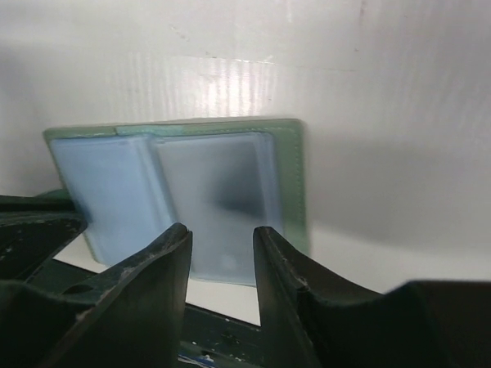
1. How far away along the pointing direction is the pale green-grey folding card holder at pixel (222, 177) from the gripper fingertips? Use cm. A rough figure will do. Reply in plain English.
The pale green-grey folding card holder lies ahead of the gripper tips, along the gripper axis, by 3 cm.
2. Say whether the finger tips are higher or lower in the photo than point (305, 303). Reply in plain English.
In the photo, the finger tips appear higher than point (305, 303).
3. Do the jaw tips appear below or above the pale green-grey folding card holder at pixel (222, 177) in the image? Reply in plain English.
In the image, the jaw tips are below the pale green-grey folding card holder at pixel (222, 177).
